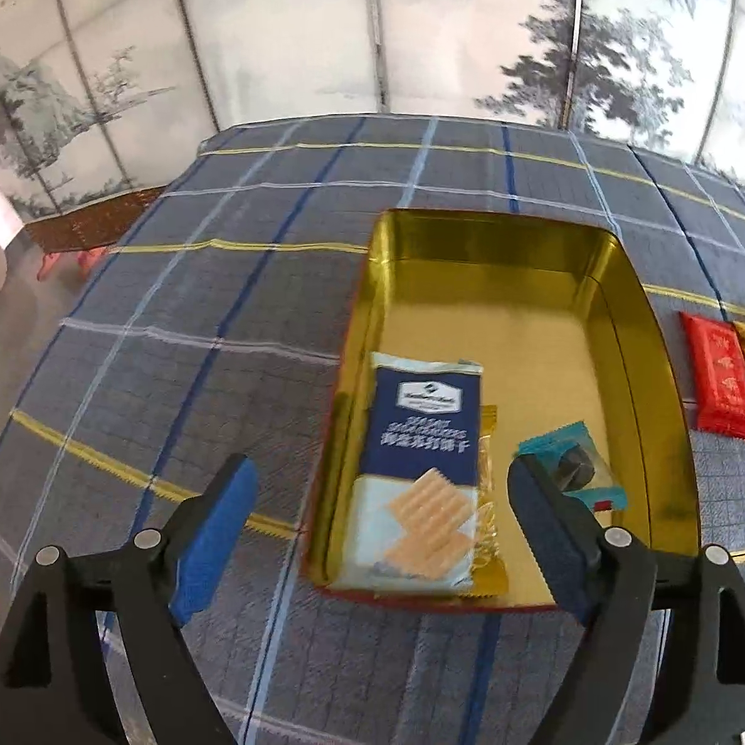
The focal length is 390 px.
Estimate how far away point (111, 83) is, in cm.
78.0
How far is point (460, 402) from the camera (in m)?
0.183
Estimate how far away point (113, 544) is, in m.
0.177
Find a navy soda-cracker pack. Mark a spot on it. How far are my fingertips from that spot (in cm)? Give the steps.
Where the fingertips would meet: at (381, 457), depth ≈ 13.1 cm
Navy soda-cracker pack: at (409, 533), depth ≈ 14.7 cm
Forward = object depth − fingertip depth = 14.7 − 13.1 = 1.6 cm
Right of the fingertips ≈ 1.2 cm
Down from the fingertips ≈ 3.8 cm
Straight-line distance = √(forward² + right² + down²) = √(1.6² + 1.2² + 3.8²) = 4.3 cm
